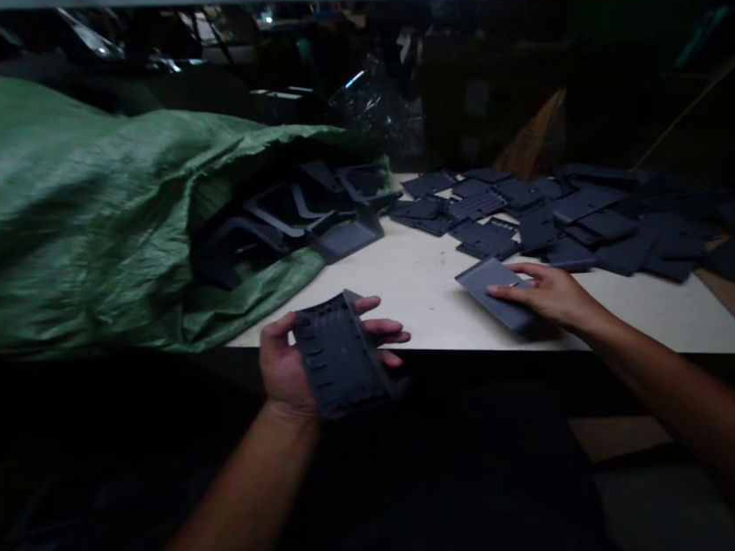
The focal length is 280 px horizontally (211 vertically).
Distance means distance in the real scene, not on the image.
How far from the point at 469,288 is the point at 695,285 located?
15.24 inches

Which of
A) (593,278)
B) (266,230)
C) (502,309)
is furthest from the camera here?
(266,230)

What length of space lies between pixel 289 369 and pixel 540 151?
2.239ft

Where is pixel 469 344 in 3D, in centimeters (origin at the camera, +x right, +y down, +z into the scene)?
(14.8, 13.2, 39.0)

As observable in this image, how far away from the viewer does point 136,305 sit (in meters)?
0.376

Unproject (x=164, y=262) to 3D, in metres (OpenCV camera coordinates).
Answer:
(-0.247, -0.024, 0.401)

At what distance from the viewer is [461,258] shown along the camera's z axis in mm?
498

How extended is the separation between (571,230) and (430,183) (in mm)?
368

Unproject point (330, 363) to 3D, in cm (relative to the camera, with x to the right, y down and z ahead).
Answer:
(-3.3, 11.2, 28.6)

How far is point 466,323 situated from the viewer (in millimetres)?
407

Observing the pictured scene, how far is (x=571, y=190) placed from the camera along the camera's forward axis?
0.493 m

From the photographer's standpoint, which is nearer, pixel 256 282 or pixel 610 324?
pixel 610 324

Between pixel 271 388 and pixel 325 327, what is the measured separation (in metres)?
0.083

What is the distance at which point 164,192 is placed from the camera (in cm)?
43.8

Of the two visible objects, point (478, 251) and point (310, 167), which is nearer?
point (478, 251)

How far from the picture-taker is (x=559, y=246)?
1.434 feet

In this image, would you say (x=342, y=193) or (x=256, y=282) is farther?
(x=342, y=193)

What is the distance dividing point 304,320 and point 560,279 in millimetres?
301

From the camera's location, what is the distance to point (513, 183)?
1.854 ft

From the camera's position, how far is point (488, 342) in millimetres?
386

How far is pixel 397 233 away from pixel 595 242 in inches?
14.32

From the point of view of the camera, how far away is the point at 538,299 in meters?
0.303

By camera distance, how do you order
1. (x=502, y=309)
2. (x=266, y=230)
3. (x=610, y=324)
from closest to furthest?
(x=610, y=324)
(x=502, y=309)
(x=266, y=230)
